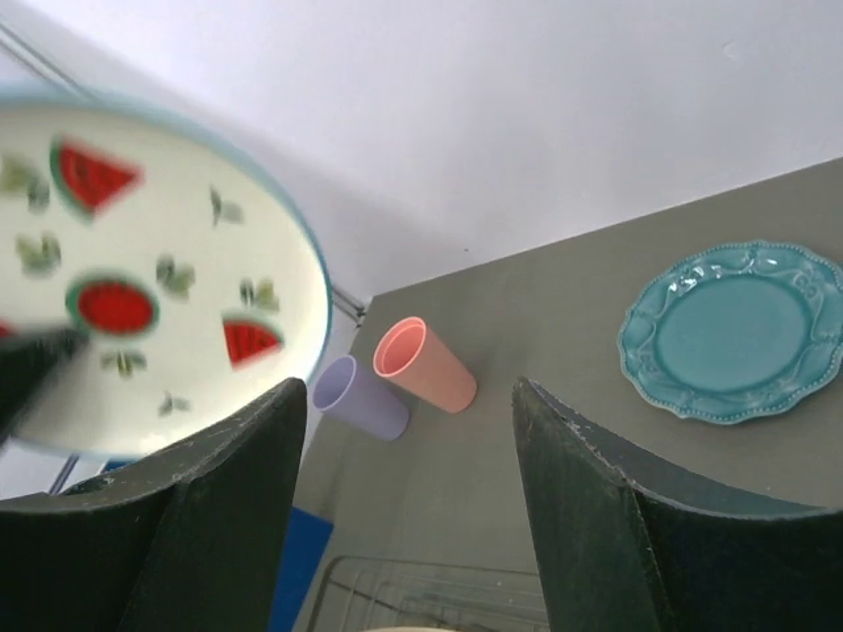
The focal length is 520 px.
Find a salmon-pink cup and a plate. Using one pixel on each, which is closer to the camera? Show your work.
Salmon-pink cup: pixel (423, 362), depth: about 62.6 cm
Plate: pixel (730, 336), depth: about 49.9 cm
Comparison: 49.9 < 62.6
Answer: plate
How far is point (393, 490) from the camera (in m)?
0.701
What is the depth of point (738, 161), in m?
0.580
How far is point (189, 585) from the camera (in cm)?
7.2
